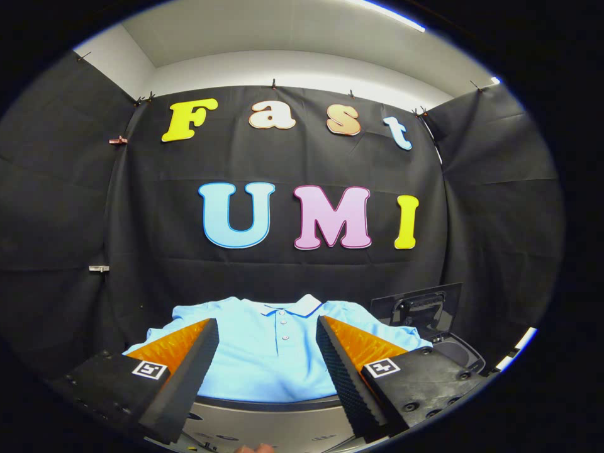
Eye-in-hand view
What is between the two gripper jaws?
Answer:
A light blue polo shirt
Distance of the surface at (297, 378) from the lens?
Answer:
approx. 6.4 inches
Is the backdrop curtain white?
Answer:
No, it's black.
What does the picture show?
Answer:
A fisheye view of a gripper's two jaws in front of a light blue polo shirt, with colourful letters on a black curtain behind.
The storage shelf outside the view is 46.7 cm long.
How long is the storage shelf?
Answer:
46.7 cm
